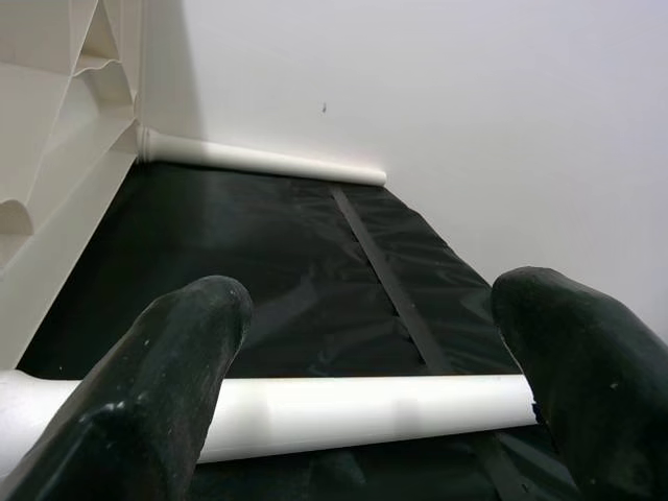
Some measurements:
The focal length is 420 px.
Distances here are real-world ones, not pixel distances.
What's the length of the vector from the point at <176, 354> to the point at <291, 426>?
Answer: About 14.0 centimetres apart.
Please estimate how far the point at <295, 87> lies from the point at <323, 401>.
Answer: Around 55.0 centimetres.
How much farther than the point at <291, 426> is the point at <245, 49> from the camera?
Answer: Just about 42.0 centimetres.
